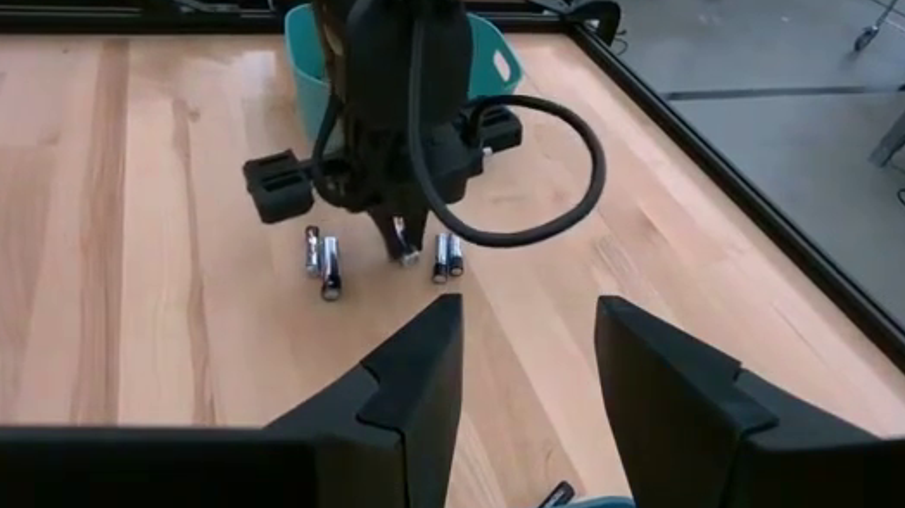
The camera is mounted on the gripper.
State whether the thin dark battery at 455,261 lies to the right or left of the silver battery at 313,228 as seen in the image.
right

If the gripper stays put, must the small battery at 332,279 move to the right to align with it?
yes

